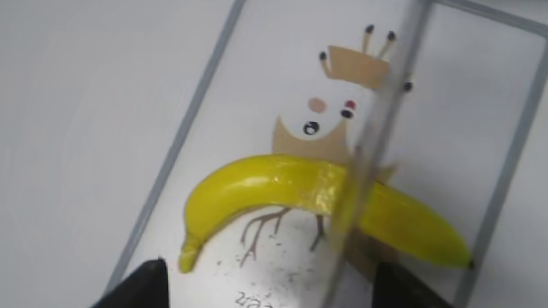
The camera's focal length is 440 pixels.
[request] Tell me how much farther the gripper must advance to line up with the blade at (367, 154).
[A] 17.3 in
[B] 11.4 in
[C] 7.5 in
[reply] C
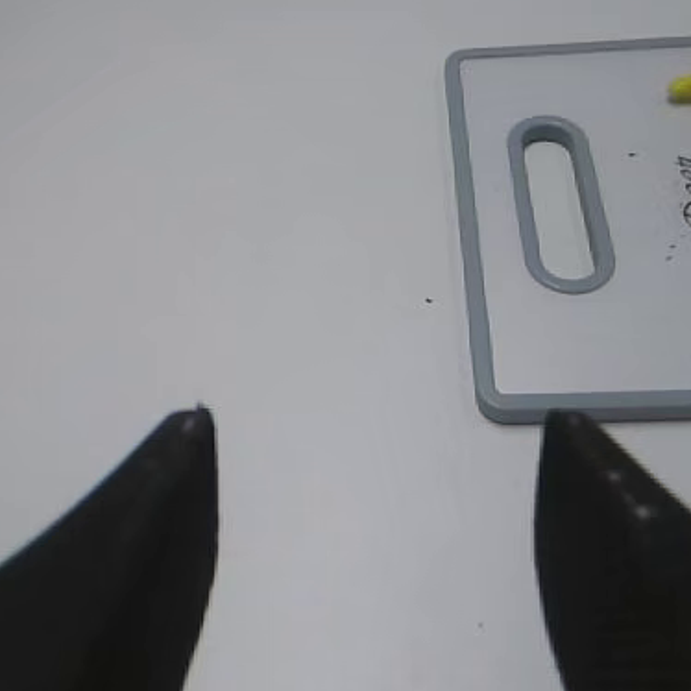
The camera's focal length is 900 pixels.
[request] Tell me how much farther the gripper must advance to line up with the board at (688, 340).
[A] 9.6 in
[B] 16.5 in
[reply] A
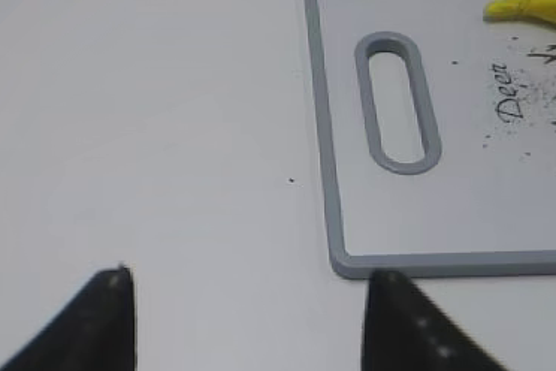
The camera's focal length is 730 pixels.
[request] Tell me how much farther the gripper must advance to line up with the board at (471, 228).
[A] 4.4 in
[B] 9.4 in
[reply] B
